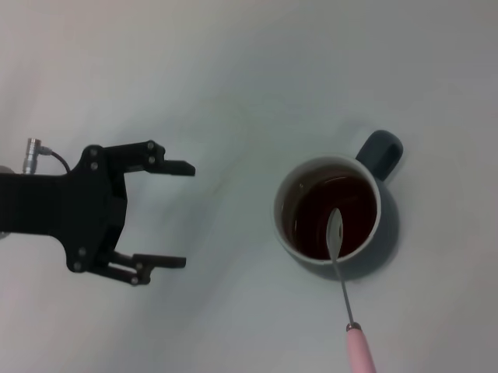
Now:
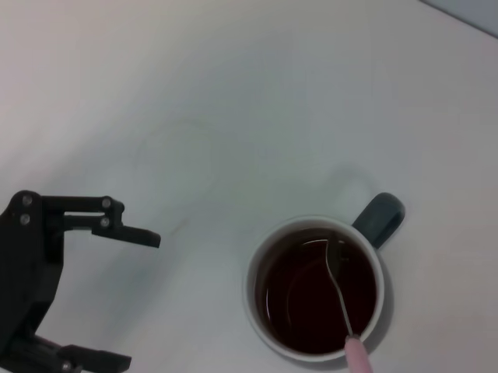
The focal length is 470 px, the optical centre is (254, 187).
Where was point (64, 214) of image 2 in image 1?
[122, 158]
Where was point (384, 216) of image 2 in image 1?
[381, 147]
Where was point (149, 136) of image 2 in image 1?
[182, 108]
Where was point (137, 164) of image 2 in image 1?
[175, 132]
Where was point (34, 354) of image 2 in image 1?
[112, 262]
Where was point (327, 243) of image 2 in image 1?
[336, 177]
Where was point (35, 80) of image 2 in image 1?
[85, 73]
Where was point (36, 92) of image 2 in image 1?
[87, 84]
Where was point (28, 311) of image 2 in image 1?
[104, 231]
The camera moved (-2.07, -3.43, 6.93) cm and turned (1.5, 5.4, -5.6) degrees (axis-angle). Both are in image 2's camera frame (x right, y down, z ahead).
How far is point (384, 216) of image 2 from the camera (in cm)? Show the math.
In image 1: (381, 147)
Lens distortion: small
Without the rotation = (381, 147) rotated by (-1.5, -5.4, 5.6) degrees = (337, 170)
Disparity in x = 337 − 384 = -47 px
Pixels from centre = 337 − 254 = 83 px
Depth = (focal length × move right − pixels from centre × move ahead) / disparity = (470 × (-2.07) − 83 × 6.93) / (-47) = (-972.9 − 575.19) / (-47) = -1548.09 / (-47) = 32.9 cm
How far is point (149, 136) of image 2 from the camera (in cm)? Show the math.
In image 1: (182, 108)
Lens distortion: small
Without the rotation = (182, 108) rotated by (-1.5, -5.4, 5.6) degrees = (144, 110)
Disparity in y = 110 − 136 = -26 px
Pixels from centre = 110 − 187 = -77 px
Depth = (focal length × move down − pixels from centre × move ahead) / disparity = (470 × (-3.43) − (-77) × 6.93) / (-26) = (-1612.1 − (-533.61)) / (-26) = -1078.49 / (-26) = 41.5 cm
